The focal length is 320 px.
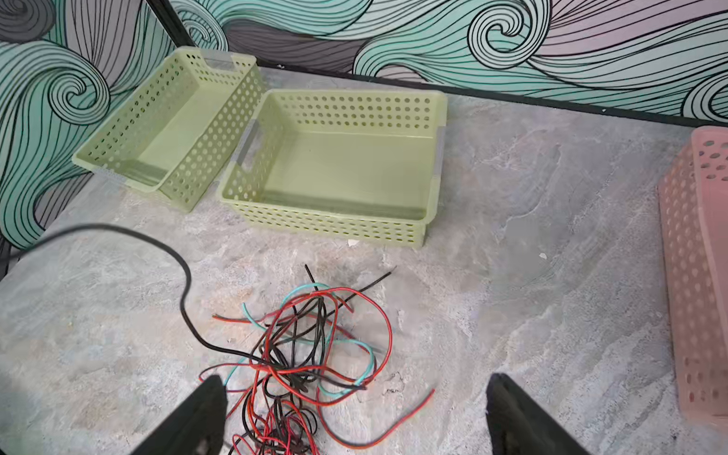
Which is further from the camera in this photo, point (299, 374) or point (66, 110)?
point (66, 110)

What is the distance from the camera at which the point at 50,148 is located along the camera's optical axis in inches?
21.96

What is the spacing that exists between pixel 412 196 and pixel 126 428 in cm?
46.4

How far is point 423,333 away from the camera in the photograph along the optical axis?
393mm

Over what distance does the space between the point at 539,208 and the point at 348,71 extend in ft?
1.46

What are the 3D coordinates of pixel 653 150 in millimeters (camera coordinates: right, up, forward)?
(407, 102, 457)

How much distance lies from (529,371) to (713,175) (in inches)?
12.46

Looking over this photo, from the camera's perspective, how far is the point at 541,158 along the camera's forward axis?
48.5 cm

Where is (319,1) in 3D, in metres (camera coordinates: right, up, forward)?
(-0.082, 0.388, 0.561)

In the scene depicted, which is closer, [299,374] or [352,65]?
[299,374]

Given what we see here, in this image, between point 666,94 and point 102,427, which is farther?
point 666,94

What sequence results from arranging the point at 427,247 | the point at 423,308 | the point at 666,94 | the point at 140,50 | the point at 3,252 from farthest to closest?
1. the point at 140,50
2. the point at 3,252
3. the point at 666,94
4. the point at 427,247
5. the point at 423,308

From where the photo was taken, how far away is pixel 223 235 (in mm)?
492

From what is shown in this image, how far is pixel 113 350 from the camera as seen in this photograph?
42.7 cm

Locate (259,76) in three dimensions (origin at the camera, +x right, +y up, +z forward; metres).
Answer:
(-0.206, 0.277, 0.601)

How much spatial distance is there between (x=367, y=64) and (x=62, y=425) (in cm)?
70.4

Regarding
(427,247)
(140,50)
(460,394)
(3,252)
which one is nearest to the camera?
(460,394)

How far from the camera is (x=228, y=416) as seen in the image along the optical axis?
14.65 inches

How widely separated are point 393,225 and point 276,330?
197mm

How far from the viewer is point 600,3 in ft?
1.40

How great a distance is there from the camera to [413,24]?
53.6 cm

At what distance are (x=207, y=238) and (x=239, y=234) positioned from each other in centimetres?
5.5

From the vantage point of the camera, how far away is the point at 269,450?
1.146ft
